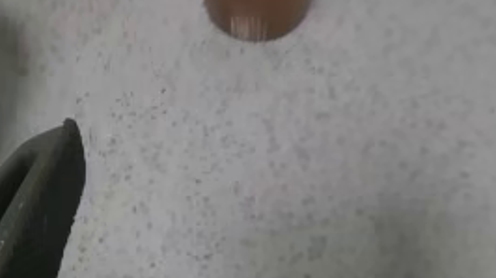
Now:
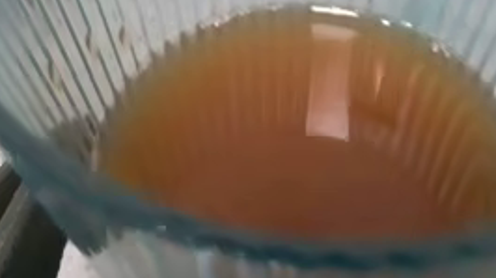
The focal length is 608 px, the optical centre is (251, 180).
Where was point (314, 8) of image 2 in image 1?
out of view
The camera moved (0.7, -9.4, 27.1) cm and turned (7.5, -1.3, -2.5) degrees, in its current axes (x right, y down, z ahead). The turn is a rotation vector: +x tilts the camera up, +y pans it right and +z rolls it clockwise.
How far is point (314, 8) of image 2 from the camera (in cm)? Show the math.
Same point in image 1: out of view, so can't triangulate
Depth ≈ 13.5 cm
